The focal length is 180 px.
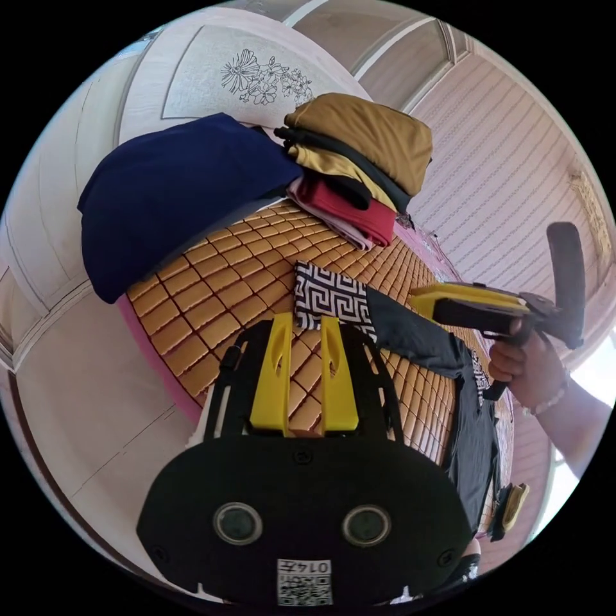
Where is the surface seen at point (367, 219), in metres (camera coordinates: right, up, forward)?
(0.151, 0.245, 0.419)

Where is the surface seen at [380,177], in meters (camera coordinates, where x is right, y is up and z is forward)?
(0.177, 0.343, 0.357)

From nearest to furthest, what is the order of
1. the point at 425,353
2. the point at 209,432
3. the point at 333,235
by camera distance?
the point at 209,432, the point at 425,353, the point at 333,235

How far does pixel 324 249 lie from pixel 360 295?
0.418 ft

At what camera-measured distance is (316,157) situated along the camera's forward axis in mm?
317

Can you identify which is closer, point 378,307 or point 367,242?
point 378,307

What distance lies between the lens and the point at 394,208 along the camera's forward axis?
45.0 cm

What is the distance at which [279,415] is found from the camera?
6.3 centimetres

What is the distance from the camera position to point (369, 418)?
0.062 m

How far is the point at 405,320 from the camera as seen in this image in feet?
1.204

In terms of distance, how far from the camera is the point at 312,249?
35.1 cm

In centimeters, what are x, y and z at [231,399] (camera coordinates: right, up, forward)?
(-3.3, -3.5, 6.7)

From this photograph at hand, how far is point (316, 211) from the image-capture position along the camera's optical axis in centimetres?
41.5

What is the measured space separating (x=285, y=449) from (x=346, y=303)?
0.898ft

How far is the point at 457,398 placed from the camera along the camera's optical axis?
0.338 meters

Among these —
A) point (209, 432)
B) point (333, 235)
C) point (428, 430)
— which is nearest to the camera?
point (209, 432)

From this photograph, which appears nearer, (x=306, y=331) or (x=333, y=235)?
(x=306, y=331)

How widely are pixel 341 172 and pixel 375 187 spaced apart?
10.8 centimetres

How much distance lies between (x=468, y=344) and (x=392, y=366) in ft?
2.098

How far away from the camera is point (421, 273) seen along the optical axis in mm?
692

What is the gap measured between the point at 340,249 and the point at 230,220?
0.249 m

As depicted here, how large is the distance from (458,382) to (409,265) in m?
0.460

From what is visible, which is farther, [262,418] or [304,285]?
[304,285]
